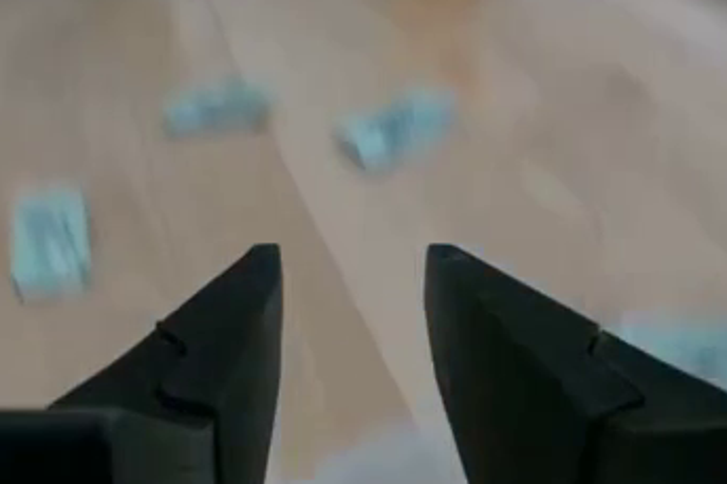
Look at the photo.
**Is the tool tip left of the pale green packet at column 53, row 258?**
no

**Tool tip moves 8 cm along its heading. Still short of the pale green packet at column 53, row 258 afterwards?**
yes

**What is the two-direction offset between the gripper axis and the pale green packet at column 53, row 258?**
11.0 cm to the left and 9.0 cm down

